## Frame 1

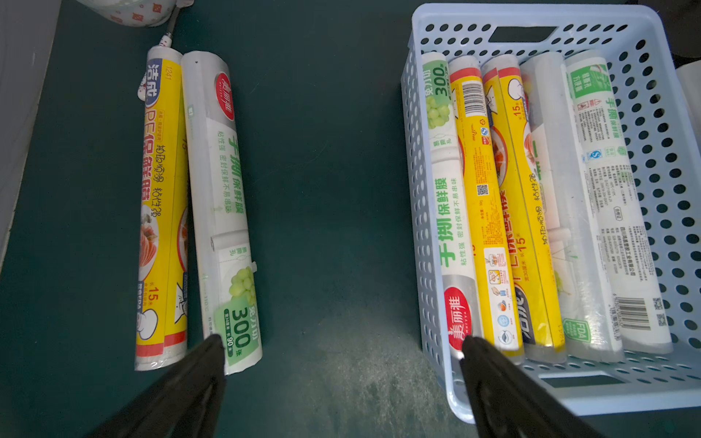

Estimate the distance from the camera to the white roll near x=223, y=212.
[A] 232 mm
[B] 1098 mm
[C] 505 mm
A
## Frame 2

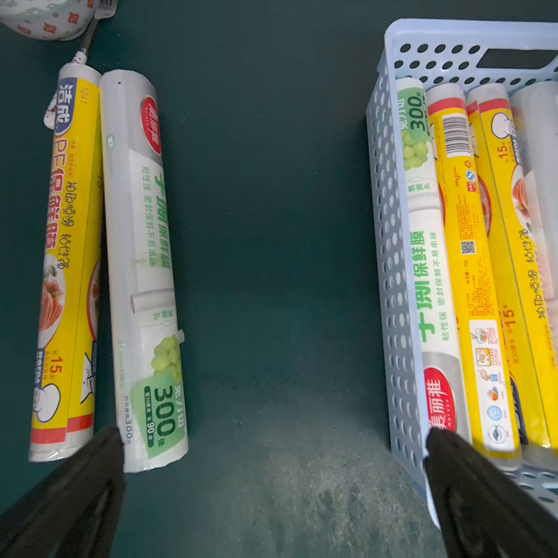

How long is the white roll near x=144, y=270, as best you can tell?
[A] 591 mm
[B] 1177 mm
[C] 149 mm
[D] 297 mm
D
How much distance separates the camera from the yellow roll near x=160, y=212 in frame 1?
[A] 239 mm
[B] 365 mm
A
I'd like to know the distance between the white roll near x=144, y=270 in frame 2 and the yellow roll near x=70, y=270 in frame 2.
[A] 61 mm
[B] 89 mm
A
